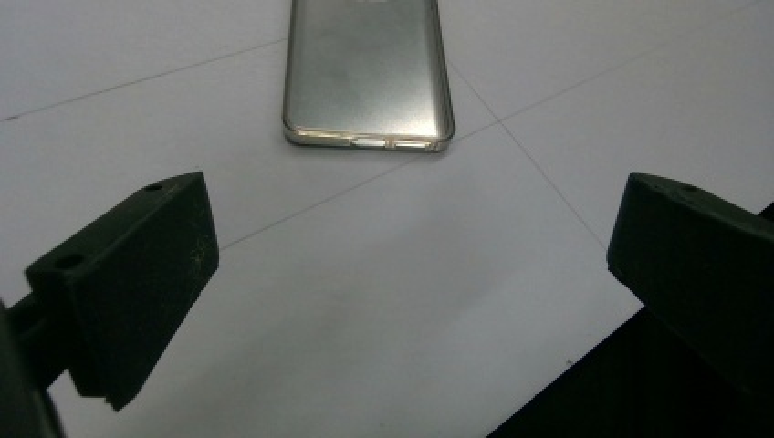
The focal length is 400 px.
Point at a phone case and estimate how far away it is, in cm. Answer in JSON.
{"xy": [366, 81], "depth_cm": 20.2}
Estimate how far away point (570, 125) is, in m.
0.212
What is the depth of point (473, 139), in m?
0.197
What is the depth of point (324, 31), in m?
0.213
